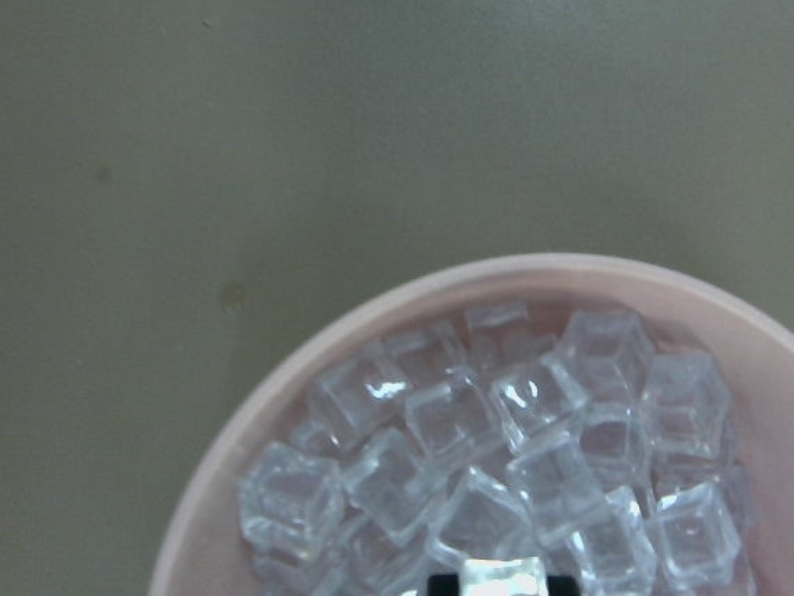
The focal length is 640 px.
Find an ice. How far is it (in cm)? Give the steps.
Location: (292, 497)
Opposite edges: (239, 487), (340, 520)
Apparent size = √((340 - 239)² + (520 - 487)²) = 106 px
Real size ≈ 3.1 cm
Distance = focal length × real size / apparent size = 640 × 3.1 / 106 = 18.7 cm
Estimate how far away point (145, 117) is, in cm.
24.7
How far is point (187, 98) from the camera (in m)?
0.249
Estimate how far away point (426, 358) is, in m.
0.199
